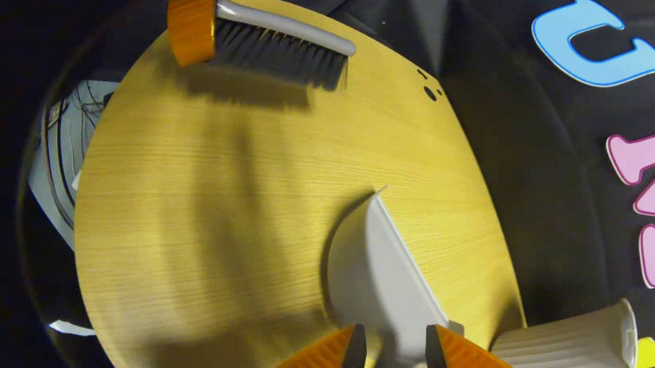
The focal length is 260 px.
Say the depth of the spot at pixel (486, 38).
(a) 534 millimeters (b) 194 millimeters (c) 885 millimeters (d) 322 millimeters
a
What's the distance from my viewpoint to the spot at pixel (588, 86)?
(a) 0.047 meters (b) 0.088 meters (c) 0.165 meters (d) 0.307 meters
d
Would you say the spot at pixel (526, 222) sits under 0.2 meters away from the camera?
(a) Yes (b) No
b
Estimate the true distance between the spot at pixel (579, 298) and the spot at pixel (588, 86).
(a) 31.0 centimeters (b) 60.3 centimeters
b
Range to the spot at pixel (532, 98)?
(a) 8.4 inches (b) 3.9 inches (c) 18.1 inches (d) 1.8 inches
c
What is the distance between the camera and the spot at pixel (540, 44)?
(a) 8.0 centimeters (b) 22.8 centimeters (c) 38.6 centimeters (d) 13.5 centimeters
c
